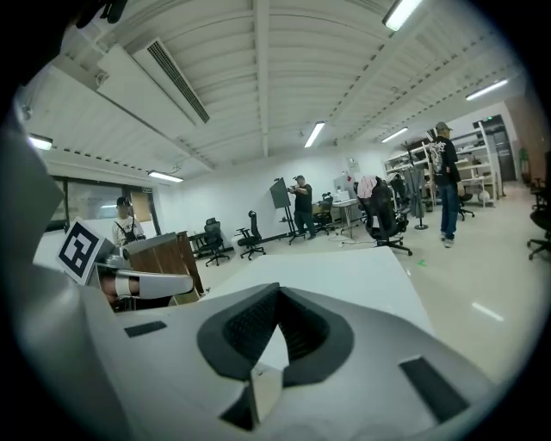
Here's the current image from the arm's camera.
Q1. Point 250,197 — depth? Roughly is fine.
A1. 4.0 m.

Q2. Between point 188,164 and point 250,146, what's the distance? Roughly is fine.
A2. 1.8 m.

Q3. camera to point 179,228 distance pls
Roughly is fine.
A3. 3.8 m.

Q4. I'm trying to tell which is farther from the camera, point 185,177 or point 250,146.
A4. Point 185,177.

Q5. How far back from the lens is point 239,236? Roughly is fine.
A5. 3.5 m.

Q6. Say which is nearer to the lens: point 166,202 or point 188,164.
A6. Point 188,164.

